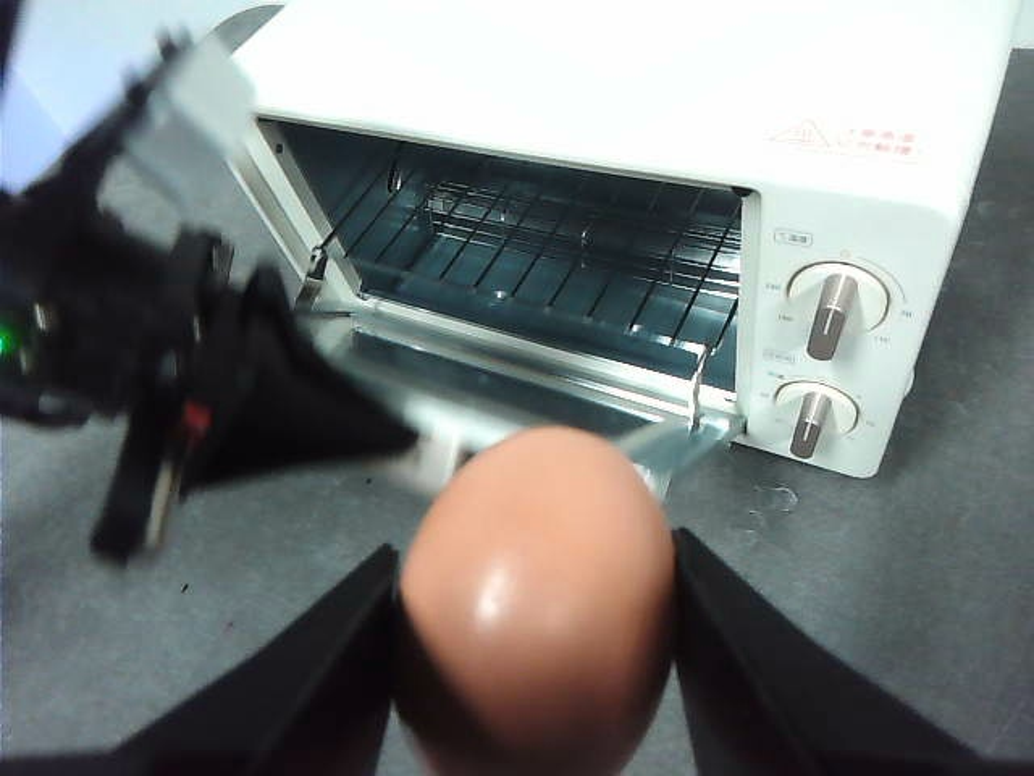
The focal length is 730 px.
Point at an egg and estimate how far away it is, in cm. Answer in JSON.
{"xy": [537, 589], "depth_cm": 9.1}
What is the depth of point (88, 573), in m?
0.458
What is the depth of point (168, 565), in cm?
45.0
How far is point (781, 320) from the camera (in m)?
0.304
